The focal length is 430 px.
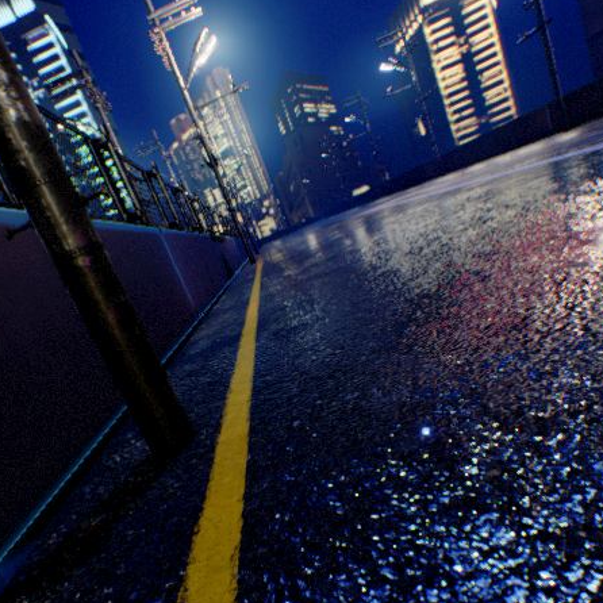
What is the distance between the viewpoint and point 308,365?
2192mm

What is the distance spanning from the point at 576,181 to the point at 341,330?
360cm

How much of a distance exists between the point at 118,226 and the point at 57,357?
228 cm

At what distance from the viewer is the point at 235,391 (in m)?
2.22

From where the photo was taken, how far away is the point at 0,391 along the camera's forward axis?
1.68 m

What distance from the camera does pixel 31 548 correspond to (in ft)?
4.34

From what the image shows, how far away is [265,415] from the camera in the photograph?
69.1 inches

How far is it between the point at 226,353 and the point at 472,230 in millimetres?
2675

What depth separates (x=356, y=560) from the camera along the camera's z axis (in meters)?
0.84

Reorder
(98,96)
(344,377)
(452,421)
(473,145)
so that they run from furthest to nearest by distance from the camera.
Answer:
(473,145), (98,96), (344,377), (452,421)

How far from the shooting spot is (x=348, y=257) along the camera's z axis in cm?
631

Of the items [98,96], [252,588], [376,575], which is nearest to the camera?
[376,575]

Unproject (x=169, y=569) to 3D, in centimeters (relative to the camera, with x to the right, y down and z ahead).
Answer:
(-33, 68, 100)

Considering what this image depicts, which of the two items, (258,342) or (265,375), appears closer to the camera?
(265,375)

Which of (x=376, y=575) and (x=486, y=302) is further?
(x=486, y=302)

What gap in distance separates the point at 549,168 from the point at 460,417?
7335mm

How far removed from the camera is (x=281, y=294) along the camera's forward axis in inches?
208

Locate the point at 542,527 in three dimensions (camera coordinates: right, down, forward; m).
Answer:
(0.43, 0.41, 0.78)

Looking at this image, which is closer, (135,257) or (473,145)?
(135,257)

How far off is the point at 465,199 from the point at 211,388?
670 cm

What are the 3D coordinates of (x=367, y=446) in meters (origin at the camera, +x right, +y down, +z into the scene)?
(0.19, 0.43, 1.25)

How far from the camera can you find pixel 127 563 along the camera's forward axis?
3.54 ft

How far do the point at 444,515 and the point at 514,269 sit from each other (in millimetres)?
1931
